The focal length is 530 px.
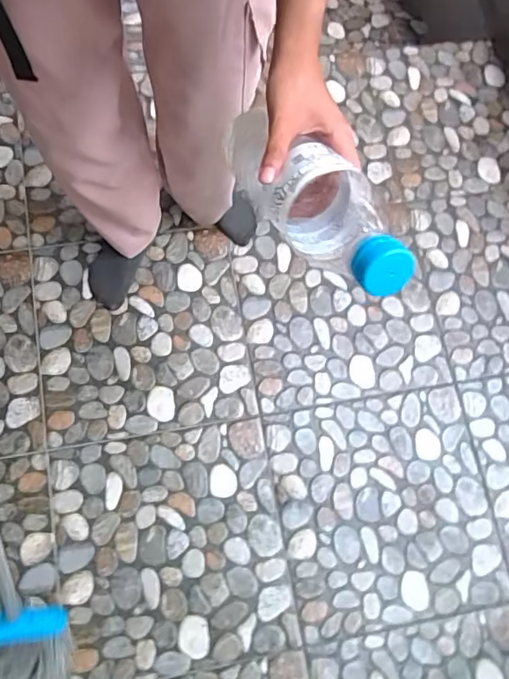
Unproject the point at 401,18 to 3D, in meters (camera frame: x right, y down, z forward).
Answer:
(0.433, -0.961, 1.576)

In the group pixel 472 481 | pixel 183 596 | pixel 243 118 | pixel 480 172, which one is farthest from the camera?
pixel 480 172

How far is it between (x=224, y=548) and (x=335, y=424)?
30.6 cm

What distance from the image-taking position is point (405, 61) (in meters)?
1.26

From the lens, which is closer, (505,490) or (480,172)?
(505,490)

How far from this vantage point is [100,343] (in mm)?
1008

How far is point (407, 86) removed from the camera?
124.2 centimetres

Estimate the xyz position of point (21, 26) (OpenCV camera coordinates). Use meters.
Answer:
(-0.229, -0.307, 0.489)

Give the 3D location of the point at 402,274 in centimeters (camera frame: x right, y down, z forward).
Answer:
(8.2, -3.7, 30.4)

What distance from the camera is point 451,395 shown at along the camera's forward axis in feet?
3.53

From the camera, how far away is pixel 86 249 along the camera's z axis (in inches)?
41.26

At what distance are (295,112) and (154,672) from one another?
2.927 ft

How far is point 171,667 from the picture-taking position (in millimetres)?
887

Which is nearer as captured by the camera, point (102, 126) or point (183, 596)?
point (102, 126)

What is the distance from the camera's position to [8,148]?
41.99 inches

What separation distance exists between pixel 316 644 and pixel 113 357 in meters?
0.62

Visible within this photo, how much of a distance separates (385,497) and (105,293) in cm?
65.4

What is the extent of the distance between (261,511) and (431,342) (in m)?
0.48

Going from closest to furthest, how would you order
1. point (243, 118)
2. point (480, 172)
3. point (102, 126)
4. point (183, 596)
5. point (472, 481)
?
point (243, 118) → point (102, 126) → point (183, 596) → point (472, 481) → point (480, 172)

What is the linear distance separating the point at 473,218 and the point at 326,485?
66.7cm

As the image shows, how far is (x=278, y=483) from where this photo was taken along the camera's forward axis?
3.273 feet

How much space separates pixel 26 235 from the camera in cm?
103.7

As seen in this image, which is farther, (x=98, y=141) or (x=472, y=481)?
(x=472, y=481)
